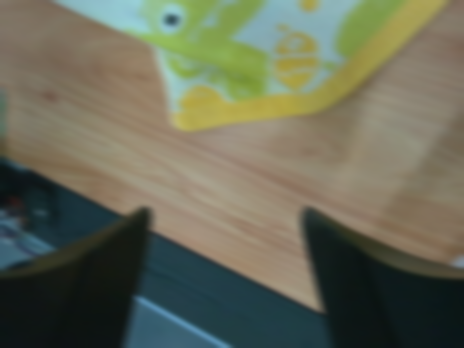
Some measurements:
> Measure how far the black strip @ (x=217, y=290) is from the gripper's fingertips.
roughly 21.6 cm
